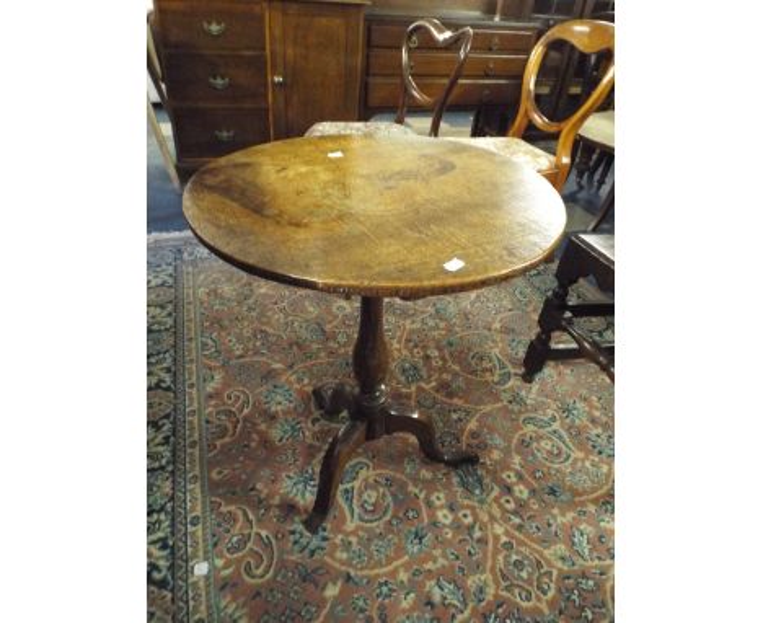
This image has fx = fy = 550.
> Of the two, the table pedestal column seen at x=369, y=411 and the drawer seen at x=476, y=41, which is closest to the camera?
The table pedestal column is the nearer one.
> Need the drawer seen at x=476, y=41's length. I need it in cm.
Looks like 77 cm.
> how far apart the drawer seen at x=476, y=41 and the table pedestal column seen at x=369, y=411
I need it in cm.
Looks like 203 cm.
> At what distance from the camera does the table foot seen at x=335, y=470 appear (cm)?
Roughly 117 cm from the viewpoint.
